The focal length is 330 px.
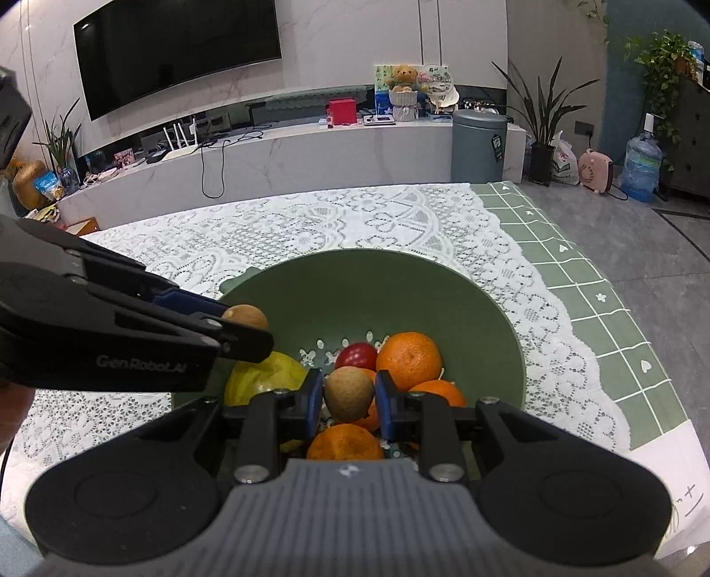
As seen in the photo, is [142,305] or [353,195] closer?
[142,305]

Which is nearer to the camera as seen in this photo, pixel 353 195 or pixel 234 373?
pixel 234 373

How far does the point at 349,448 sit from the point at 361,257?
0.138 meters

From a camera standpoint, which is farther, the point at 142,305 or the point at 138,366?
the point at 142,305

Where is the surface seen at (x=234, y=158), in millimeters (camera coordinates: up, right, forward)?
(674, -553, 1427)

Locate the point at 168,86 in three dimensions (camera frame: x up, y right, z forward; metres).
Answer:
(1.108, -0.944, 1.285)

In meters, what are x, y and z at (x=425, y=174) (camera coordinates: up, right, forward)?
(0.603, 0.366, 1.503)

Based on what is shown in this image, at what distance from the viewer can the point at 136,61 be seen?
1141 mm

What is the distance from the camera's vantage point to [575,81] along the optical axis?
130.4 centimetres

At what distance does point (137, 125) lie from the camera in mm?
1459

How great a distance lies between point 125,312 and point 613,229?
174.9 centimetres

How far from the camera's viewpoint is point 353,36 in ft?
4.171

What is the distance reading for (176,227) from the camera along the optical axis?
50.7cm

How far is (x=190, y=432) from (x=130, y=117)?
213.8 centimetres

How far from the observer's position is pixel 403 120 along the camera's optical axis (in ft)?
4.742

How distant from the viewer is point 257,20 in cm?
111.6

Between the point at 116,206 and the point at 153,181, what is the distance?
1.094 ft

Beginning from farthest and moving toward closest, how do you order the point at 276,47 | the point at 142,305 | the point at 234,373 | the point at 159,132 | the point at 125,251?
the point at 159,132, the point at 276,47, the point at 125,251, the point at 234,373, the point at 142,305

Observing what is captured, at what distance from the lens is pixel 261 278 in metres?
0.234

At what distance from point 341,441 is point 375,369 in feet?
0.262

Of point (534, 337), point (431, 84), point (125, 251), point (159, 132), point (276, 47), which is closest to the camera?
point (534, 337)

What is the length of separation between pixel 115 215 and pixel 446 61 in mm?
2019

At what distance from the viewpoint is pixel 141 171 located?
1.412m
